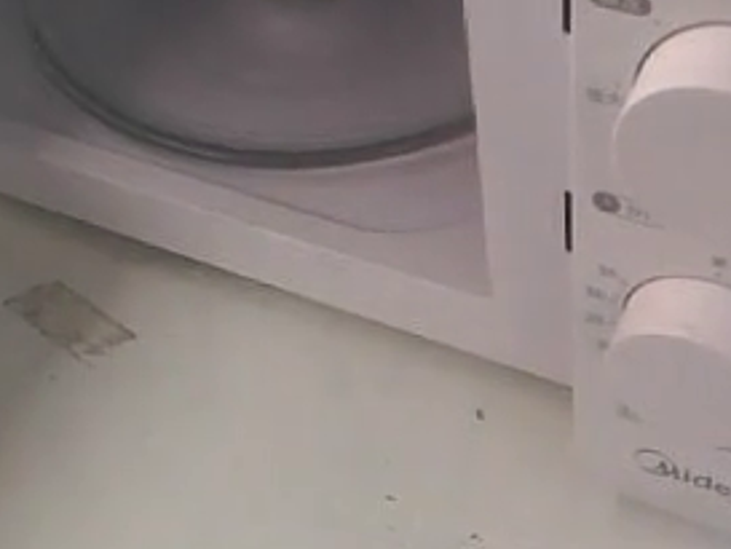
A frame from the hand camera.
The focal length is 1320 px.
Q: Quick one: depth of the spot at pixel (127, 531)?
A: It's about 0.443 m away.
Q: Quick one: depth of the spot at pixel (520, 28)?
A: It's about 0.291 m away.
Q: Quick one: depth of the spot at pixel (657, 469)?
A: It's about 0.379 m away.
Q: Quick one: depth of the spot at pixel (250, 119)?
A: It's about 0.495 m away.
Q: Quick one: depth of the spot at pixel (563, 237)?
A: It's about 0.356 m away.
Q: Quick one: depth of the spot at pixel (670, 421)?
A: It's about 0.345 m away.
